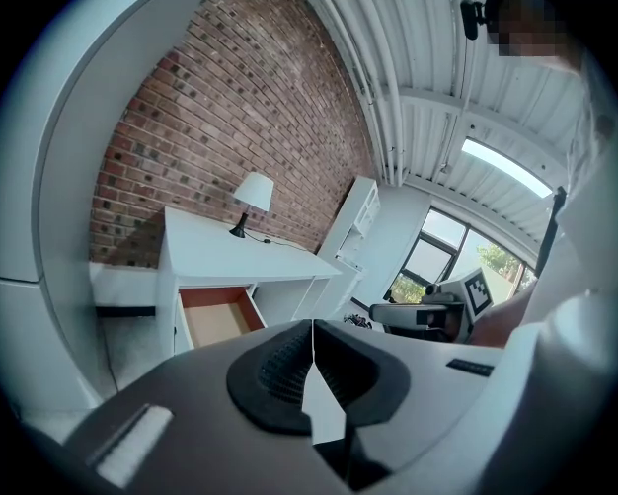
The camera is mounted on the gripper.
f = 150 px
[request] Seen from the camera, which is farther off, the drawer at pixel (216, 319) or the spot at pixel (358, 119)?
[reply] spot at pixel (358, 119)
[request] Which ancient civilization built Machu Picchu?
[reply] The Inca
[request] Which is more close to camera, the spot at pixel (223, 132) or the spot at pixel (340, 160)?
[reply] spot at pixel (223, 132)
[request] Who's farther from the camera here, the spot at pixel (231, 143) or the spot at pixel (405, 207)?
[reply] spot at pixel (405, 207)
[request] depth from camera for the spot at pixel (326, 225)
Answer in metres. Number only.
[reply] 2.05
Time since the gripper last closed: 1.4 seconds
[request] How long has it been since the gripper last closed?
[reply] It has been 1.4 seconds since the gripper last closed.
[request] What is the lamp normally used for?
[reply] It is used to give light.
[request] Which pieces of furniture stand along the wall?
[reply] A white desk and a white shelf unit
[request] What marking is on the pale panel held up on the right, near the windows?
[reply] It has a black and white square pattern made of blocky shapes.
